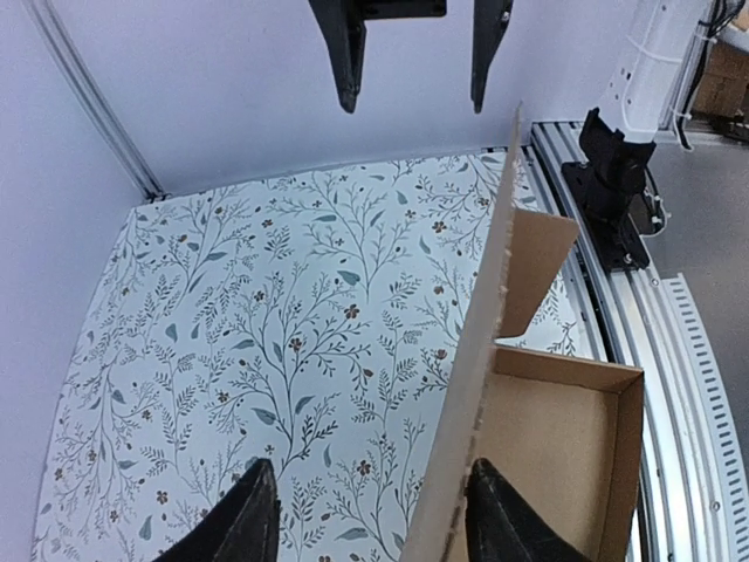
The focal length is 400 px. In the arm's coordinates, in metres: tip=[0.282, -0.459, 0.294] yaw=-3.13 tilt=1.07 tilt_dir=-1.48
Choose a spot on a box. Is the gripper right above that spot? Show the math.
Box: at (555, 420)
Going straight down, the gripper lands at: (419, 513)
Offset right in the picture ≈ 0.136 m
Offset up in the picture ≈ 0.074 m
Picture right, in the arm's axes = (cos(yaw), sin(yaw)) = (cos(-3.13), sin(-3.13)) = (-1.000, -0.012)
Picture up, in the arm's axes = (-sin(yaw), cos(yaw)) = (0.012, -1.000)
Move = offset right × picture right + offset up × picture up = 0.136 × (-1.000, -0.012) + 0.074 × (0.012, -1.000) = (-0.135, -0.076) m
Target = tip + move = (0.282, -0.459) + (-0.135, -0.076) = (0.147, -0.535) m
Distance to move = √((-0.135)² + (-0.076)²) = 0.155 m
Lined up (within 0.02 m)? 0.155 ≥ 0.02, so no
